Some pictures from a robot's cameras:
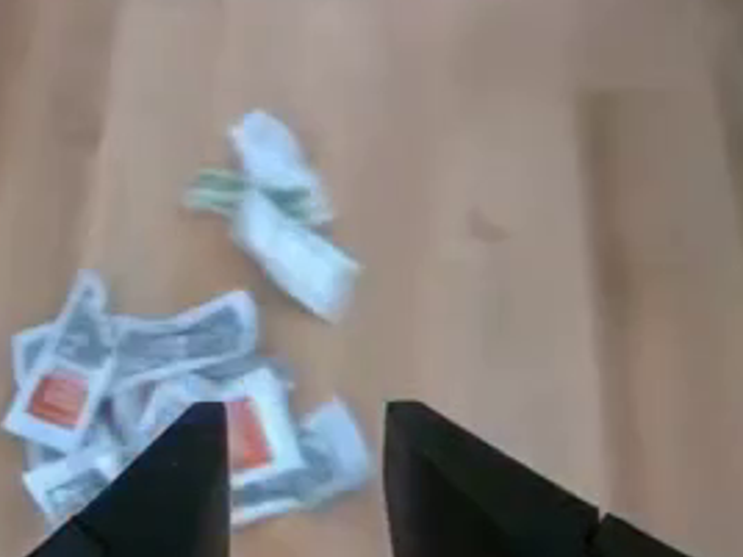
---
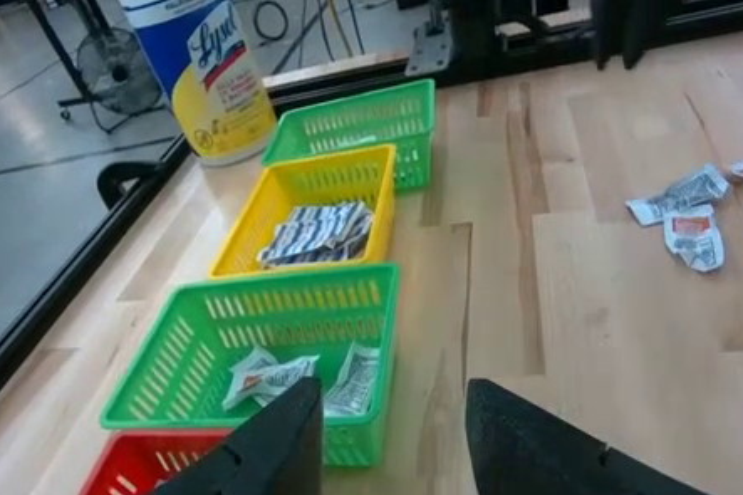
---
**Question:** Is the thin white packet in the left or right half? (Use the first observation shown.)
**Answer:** left

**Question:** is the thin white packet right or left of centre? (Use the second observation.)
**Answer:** right

